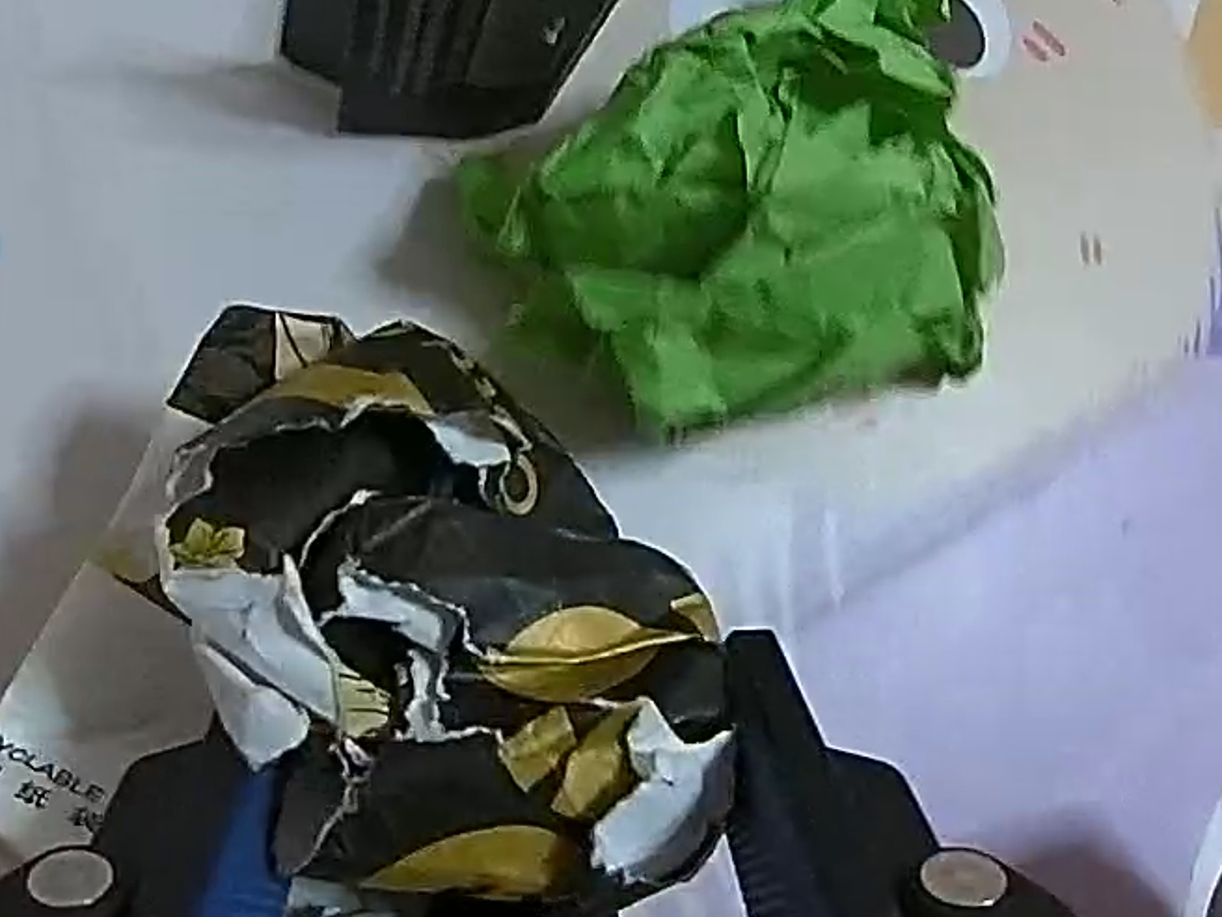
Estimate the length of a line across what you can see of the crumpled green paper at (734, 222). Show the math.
Real size ≈ 4.7 cm
Edge pixels: (696, 26), (771, 414)
Size in pixels = √((771 - 696)² + (414 - 26)²) = 395 px
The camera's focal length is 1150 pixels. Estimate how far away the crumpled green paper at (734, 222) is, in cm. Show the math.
Distance from the camera = focal length × real size / size in pixels = 1150 × 4.7 / 395 = 13.7 cm
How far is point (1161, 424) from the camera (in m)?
0.17
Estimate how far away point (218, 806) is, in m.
0.09
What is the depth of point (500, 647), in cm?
9.7
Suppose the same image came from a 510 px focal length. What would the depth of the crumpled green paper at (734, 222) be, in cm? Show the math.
Distance from the camera = focal length × real size / size in pixels = 510 × 4.7 / 395 = 6.1 cm
